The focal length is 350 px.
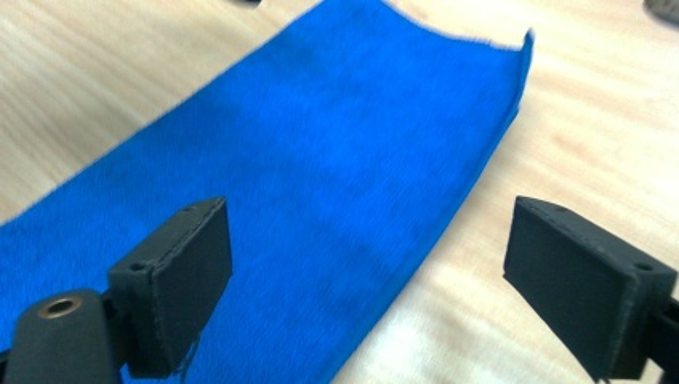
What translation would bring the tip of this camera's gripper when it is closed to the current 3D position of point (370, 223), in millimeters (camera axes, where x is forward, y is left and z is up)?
(39, -5, -7)

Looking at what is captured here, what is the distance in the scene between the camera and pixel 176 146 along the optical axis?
180 millimetres

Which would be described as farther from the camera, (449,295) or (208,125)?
(208,125)

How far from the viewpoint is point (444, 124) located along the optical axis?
180mm

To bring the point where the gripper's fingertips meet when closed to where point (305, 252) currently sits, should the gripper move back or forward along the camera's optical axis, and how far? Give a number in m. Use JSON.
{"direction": "forward", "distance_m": 0.033}

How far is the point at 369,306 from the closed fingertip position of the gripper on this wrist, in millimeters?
43

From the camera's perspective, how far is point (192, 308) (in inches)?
2.89

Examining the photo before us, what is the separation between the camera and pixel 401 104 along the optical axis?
7.41 inches

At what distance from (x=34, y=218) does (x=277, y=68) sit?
143mm

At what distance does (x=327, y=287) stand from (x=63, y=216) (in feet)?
0.417

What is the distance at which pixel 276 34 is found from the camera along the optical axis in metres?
0.224

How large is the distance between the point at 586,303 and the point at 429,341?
0.241ft

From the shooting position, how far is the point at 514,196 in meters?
0.161

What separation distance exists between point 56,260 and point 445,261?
165mm

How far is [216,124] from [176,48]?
0.272 feet

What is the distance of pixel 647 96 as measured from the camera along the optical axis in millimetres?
190

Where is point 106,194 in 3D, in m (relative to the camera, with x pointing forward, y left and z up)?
(0.165, 0.111, -0.001)

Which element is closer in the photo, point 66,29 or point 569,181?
point 569,181

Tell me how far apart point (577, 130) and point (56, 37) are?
33.4 cm

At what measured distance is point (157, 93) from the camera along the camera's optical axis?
8.12 inches

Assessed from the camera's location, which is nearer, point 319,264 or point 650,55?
point 319,264

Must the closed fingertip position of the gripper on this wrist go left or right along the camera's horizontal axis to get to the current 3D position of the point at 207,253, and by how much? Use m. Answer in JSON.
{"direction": "left", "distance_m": 0.039}

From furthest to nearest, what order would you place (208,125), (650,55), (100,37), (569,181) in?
1. (100,37)
2. (650,55)
3. (208,125)
4. (569,181)

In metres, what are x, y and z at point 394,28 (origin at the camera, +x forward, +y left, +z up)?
(0.220, -0.036, 0.104)

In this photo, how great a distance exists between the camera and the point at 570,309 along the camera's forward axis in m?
0.070

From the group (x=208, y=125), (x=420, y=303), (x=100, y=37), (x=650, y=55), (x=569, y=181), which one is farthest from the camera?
(x=100, y=37)

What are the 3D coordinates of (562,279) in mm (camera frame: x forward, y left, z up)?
(72, -47, -18)
